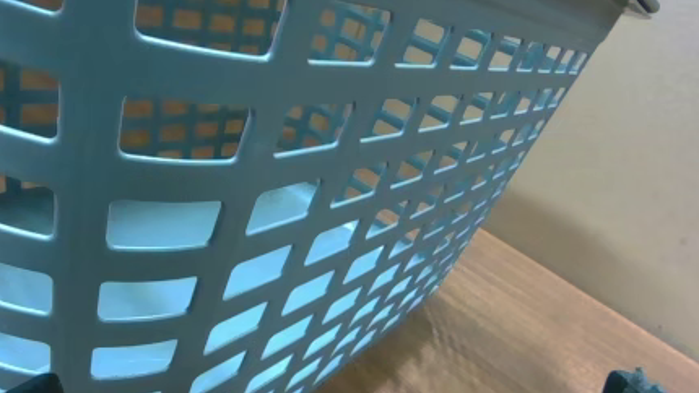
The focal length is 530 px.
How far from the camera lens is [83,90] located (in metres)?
0.09

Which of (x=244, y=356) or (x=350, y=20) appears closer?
(x=244, y=356)

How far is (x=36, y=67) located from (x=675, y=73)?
593 mm

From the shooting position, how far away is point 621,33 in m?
0.56

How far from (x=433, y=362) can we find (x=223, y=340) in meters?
0.27

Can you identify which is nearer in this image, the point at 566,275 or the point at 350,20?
the point at 350,20

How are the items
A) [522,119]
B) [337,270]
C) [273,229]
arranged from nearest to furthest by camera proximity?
[273,229], [337,270], [522,119]

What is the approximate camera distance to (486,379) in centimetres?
41.0

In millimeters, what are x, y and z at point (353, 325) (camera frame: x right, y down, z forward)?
(2, 67, 272)

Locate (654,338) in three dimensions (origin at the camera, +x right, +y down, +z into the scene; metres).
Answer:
(0.324, 0.152, 0.560)

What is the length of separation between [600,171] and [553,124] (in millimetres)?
74

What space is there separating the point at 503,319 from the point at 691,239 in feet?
0.73

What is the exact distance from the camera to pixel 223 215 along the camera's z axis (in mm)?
123

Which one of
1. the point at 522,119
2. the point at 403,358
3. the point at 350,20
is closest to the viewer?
the point at 522,119

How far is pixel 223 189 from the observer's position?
4.58 inches

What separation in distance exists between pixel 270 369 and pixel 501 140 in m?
0.18

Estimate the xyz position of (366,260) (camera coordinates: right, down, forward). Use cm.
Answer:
(0.7, 2.8, 22.6)

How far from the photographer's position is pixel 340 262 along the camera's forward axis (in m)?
0.20

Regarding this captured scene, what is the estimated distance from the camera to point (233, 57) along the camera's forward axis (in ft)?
0.32

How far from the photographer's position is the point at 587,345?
1.657 feet

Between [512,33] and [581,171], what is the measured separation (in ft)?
1.50

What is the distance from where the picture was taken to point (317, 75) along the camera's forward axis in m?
0.12

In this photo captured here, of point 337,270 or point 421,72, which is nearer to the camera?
point 421,72
